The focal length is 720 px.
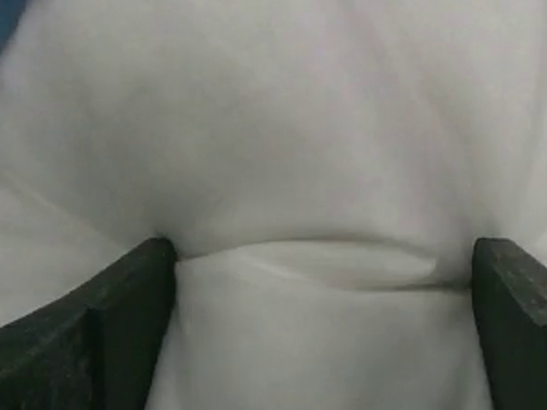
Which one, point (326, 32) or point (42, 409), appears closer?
point (42, 409)

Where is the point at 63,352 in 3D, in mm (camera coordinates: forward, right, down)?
(99, -27, 19)

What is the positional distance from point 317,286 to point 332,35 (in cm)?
4.5

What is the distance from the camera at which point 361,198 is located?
12.7cm

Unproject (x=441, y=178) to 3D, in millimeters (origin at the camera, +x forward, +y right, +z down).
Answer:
(132, 31, -5)

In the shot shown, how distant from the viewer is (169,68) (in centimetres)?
13.2

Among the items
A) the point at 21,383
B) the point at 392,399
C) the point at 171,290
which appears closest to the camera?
the point at 21,383

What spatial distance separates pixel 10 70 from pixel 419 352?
0.09 m

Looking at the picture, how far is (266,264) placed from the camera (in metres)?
0.13

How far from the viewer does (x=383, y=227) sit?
0.13 metres

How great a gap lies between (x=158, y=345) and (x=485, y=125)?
7.7 centimetres

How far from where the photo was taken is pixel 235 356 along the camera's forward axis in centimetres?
12.4

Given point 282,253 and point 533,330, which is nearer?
point 533,330

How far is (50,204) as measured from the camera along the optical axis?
143 millimetres

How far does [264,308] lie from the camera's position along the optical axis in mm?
125

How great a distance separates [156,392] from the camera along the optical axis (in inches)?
5.10

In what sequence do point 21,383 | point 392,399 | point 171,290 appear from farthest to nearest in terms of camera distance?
point 171,290 > point 392,399 > point 21,383

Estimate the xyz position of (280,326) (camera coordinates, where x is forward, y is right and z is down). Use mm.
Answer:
(124, 1, 20)

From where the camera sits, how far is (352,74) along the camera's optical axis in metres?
0.13

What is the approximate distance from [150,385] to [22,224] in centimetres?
3.9

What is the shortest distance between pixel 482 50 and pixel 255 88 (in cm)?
4.5
